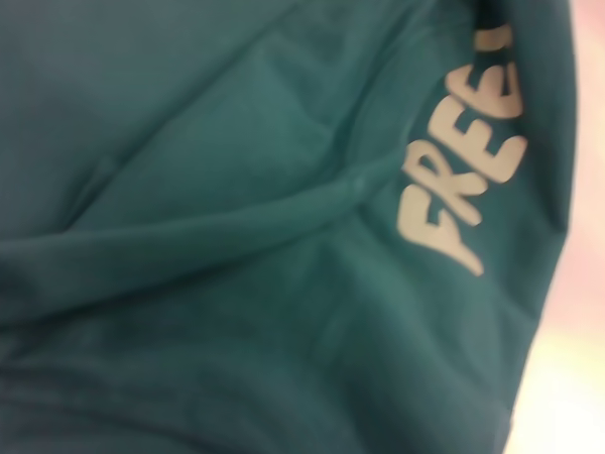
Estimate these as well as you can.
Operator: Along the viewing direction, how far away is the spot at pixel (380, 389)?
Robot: The camera is 0.214 metres from the spot at pixel (380, 389).
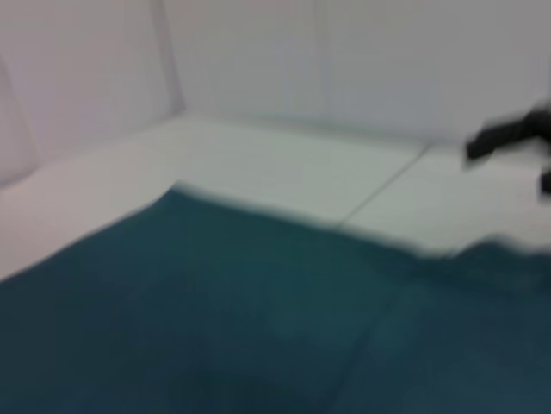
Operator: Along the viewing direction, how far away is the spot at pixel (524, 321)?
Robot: The camera is 0.488 metres from the spot at pixel (524, 321).
